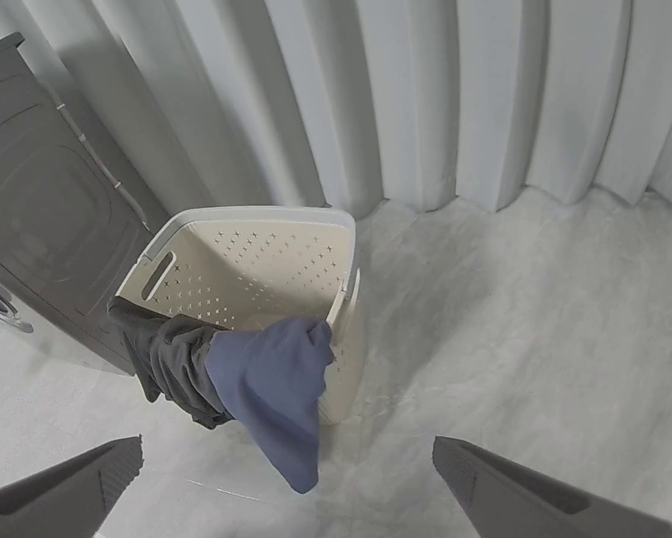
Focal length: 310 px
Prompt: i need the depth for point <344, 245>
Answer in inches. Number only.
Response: 19.6

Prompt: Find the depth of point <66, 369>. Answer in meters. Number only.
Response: 0.789

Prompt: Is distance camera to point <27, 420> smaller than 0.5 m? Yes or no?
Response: No

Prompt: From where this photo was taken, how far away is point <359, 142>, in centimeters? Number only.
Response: 77.3

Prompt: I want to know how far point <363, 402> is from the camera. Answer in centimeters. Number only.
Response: 61.2

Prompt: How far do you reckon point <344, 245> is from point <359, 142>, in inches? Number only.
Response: 15.7

